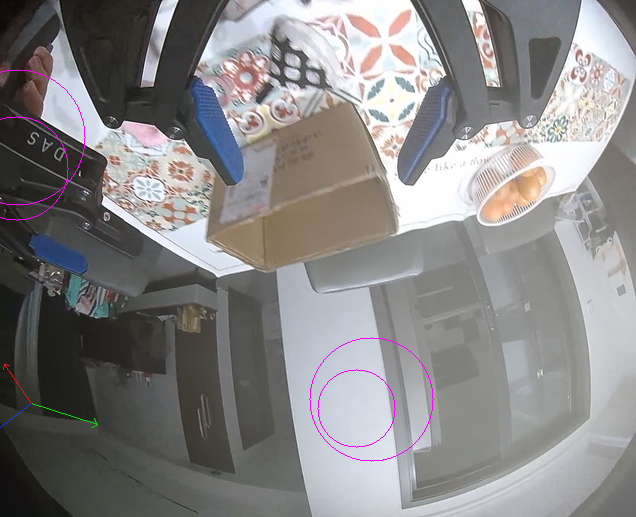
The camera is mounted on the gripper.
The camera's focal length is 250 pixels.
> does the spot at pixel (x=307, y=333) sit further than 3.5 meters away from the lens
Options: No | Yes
No
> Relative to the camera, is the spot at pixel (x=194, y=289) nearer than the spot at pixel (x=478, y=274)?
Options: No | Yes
No
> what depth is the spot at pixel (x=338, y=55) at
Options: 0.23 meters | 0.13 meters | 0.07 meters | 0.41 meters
0.23 meters
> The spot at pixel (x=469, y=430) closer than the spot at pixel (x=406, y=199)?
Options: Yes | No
No
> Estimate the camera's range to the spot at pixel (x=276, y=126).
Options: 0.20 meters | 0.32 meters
0.32 meters
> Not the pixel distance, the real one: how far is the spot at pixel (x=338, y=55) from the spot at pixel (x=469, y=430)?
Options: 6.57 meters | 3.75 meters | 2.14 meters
3.75 meters
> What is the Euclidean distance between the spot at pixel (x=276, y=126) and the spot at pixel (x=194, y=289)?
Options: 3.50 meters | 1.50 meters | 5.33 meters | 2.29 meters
2.29 meters
